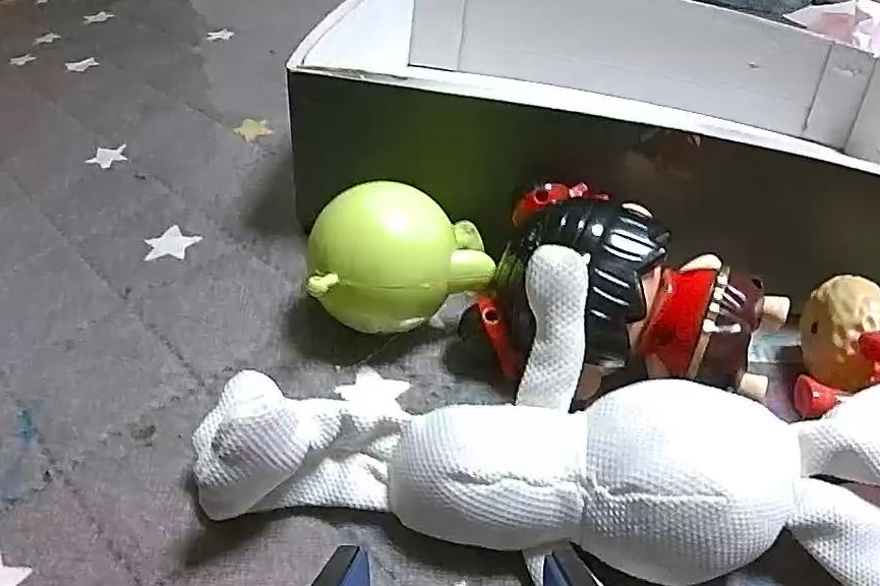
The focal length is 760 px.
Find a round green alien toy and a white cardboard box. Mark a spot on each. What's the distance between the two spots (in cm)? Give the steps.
Round green alien toy: at (387, 252), depth ≈ 22.4 cm
White cardboard box: at (782, 152), depth ≈ 23.4 cm
Offset across the image ≈ 13.8 cm
Depth offset = 23.4 - 22.4 = 1.0 cm
Distance = √(offset across the image² + depth offset²) = √(13.8² + 1.0²) = 13.8 cm
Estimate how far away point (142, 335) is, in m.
0.249
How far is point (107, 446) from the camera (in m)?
0.213
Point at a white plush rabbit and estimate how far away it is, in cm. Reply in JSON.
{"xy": [675, 482], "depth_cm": 16.5}
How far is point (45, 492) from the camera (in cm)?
19.9
